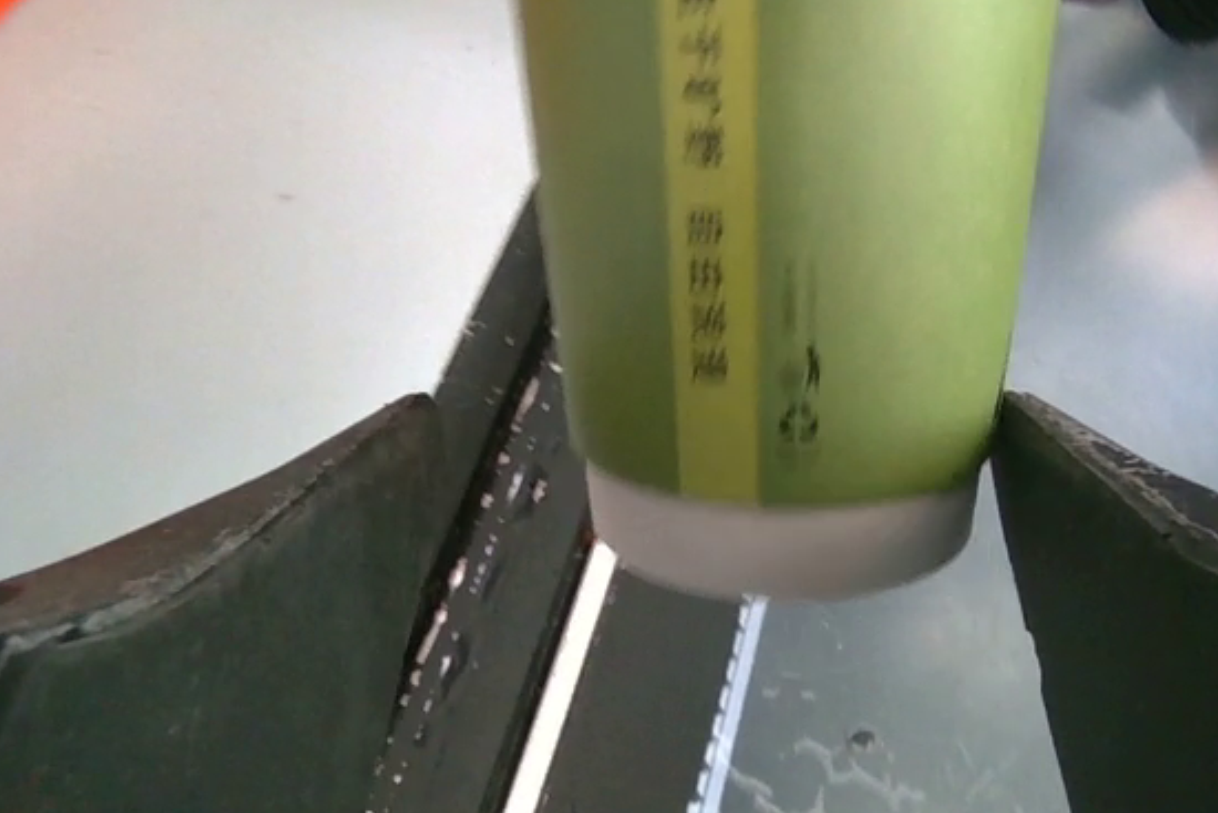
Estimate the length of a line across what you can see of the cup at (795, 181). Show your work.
Real size ≈ 6.4 cm
Edge pixels: (539, 181), (1033, 181)
Size in pixels = 1033 − 539 = 494 px
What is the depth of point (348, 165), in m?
0.406
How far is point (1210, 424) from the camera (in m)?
0.594
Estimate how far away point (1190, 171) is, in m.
0.694
